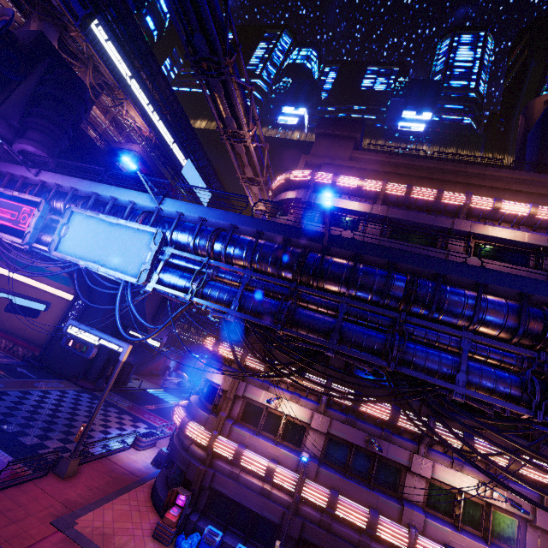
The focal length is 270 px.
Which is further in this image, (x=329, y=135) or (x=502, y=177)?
(x=329, y=135)

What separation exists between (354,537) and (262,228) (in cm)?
1540

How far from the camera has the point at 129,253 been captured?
14.9 metres

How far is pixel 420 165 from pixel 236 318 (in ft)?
62.8

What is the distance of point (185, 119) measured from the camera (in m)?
54.0

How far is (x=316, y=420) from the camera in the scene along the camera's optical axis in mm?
14602

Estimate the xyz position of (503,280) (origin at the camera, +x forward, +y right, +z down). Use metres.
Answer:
(10.98, 9.18, 0.26)

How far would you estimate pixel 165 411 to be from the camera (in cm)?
3278

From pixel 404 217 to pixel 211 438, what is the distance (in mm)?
17810

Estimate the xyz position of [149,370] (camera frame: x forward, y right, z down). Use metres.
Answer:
(48.38, -22.00, 17.01)

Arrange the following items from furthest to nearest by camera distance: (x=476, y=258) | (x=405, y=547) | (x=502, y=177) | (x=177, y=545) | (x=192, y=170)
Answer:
(x=192, y=170), (x=502, y=177), (x=476, y=258), (x=177, y=545), (x=405, y=547)

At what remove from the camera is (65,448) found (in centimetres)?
1770

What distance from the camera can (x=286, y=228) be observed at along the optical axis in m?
13.7

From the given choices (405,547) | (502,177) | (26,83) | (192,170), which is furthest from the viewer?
(192,170)

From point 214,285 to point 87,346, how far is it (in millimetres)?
9889

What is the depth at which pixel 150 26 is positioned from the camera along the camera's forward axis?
79250 mm

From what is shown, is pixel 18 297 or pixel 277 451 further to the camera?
pixel 18 297

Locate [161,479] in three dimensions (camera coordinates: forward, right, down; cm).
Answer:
(1655, -680, 1238)

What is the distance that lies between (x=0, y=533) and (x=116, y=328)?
2784 cm

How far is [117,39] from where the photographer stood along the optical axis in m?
41.8

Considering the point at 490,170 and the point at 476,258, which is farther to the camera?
the point at 490,170

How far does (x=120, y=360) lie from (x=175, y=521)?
8.81 meters

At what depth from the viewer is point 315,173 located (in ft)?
65.9
